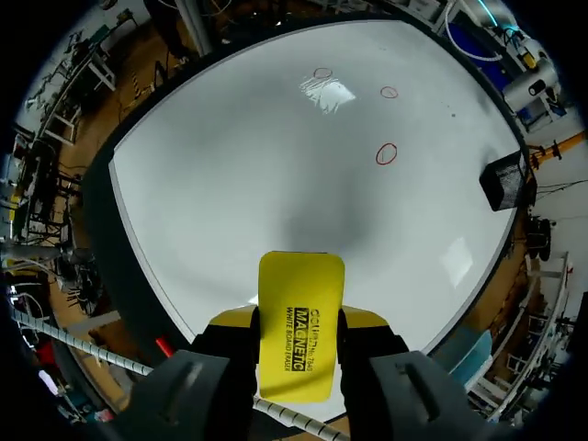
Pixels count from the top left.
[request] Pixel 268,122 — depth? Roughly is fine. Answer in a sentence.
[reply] Its depth is about 22cm.
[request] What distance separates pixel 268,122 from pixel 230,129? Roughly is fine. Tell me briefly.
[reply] Around 5cm.
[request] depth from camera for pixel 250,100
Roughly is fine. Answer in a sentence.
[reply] It's roughly 22cm from the lens.
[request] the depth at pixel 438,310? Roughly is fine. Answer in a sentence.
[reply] That's 20cm.
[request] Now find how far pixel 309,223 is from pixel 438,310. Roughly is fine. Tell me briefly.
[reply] Best guess: 22cm.
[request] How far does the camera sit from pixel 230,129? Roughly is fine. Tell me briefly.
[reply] Close to 22cm.
